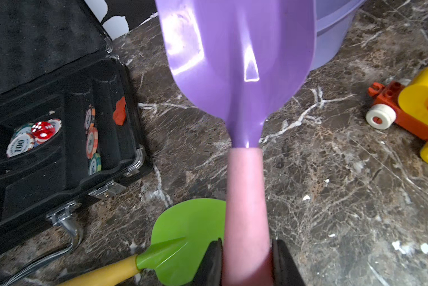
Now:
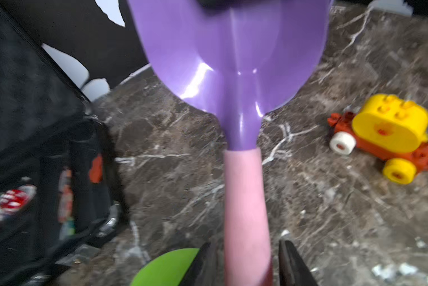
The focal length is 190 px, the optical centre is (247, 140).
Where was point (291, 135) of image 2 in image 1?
[323, 101]
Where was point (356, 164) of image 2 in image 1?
[391, 141]
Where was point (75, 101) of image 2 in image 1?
[97, 37]
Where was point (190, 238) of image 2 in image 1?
[212, 190]
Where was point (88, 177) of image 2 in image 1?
[112, 118]
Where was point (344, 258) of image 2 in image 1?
[363, 229]
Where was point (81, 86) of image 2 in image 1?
[101, 22]
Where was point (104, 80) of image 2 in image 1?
[123, 18]
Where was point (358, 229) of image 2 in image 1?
[383, 205]
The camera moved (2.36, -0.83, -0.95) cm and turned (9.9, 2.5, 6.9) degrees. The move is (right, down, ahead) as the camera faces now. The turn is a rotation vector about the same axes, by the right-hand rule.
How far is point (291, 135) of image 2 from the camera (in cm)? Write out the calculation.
In image 1: (323, 101)
Lens distortion: small
Without the rotation = (323, 101) rotated by (-9.9, -2.5, -6.9) degrees = (309, 127)
Disparity in x = 309 - 291 = 18 px
Pixels from centre = 309 - 247 = 62 px
Depth = (focal length * move right - pixels from centre * move ahead) / disparity = (190 * 2.36 - 62 * (-0.95)) / 18 = (448.4 - (-58.9)) / 18 = 507.3 / 18 = 28.2 cm
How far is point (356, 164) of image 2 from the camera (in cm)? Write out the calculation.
In image 1: (391, 141)
Lens distortion: small
Without the rotation = (391, 141) rotated by (-9.9, -2.5, -6.9) degrees = (380, 157)
Disparity in x = 380 - 356 = 24 px
Pixels from centre = 380 - 247 = 133 px
Depth = (focal length * move right - pixels from centre * move ahead) / disparity = (190 * 2.36 - 133 * (-0.95)) / 24 = (448.4 - (-126.35)) / 24 = 574.75 / 24 = 23.9 cm
